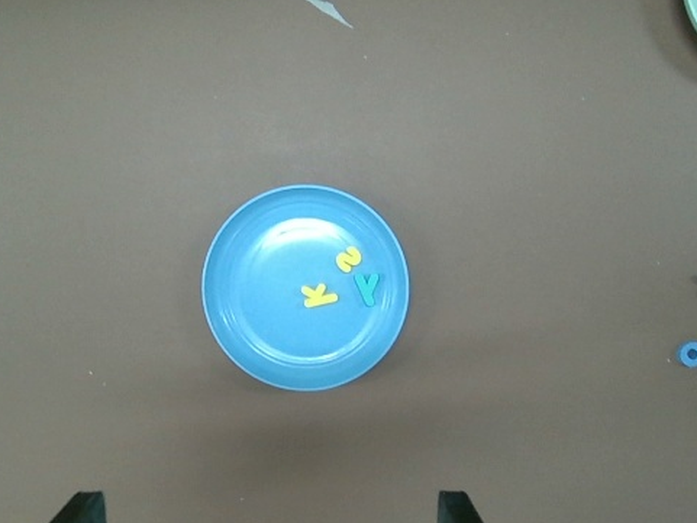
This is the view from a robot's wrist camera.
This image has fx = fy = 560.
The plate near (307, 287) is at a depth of 21.7 inches.
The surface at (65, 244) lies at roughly 21.3 inches from the camera.
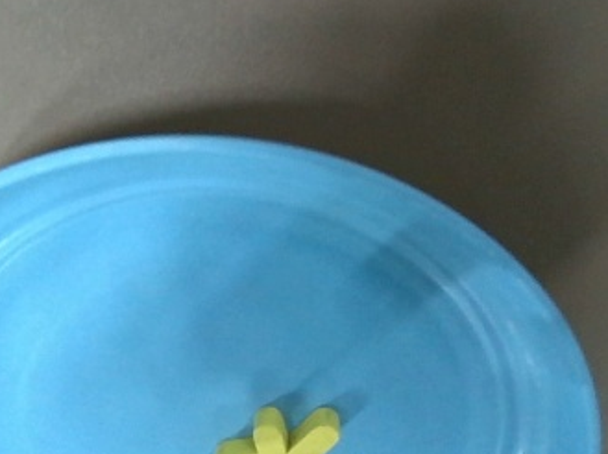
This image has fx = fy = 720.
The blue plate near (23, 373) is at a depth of 7.5 inches.
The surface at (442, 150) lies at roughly 6.7 inches from the camera.
